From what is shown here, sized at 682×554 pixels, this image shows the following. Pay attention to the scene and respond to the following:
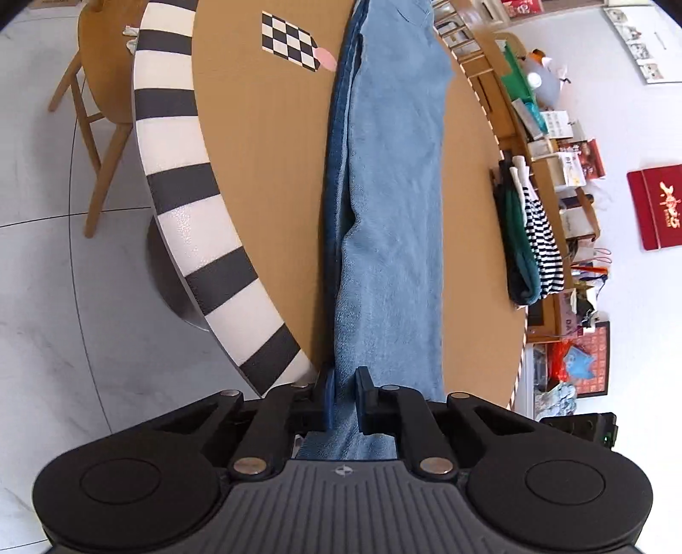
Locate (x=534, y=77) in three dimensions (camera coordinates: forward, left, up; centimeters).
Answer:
(87.0, -77.1, 87.1)

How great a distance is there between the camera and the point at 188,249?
112 millimetres

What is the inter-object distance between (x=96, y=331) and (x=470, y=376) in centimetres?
83.2

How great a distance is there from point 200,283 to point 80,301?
78.3 centimetres

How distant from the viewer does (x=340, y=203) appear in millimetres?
181

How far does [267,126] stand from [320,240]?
0.230ft

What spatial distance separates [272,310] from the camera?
0.467 feet

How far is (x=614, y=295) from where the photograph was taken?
3.789 ft

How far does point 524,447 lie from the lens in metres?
0.06

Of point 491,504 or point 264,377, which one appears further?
point 264,377

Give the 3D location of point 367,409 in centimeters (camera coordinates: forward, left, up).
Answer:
(9.7, -0.8, -3.7)

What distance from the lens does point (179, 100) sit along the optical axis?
106 mm

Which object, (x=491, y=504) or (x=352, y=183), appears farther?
(x=352, y=183)

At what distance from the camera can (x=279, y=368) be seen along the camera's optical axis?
138 millimetres

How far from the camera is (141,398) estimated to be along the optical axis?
0.69m

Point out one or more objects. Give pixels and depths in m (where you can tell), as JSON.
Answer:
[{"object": "jeans", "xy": [392, 204]}, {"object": "tabletop", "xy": [264, 179], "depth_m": 0.148}]

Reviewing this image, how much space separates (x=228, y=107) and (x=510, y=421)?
0.568ft

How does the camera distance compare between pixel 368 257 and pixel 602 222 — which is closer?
pixel 368 257
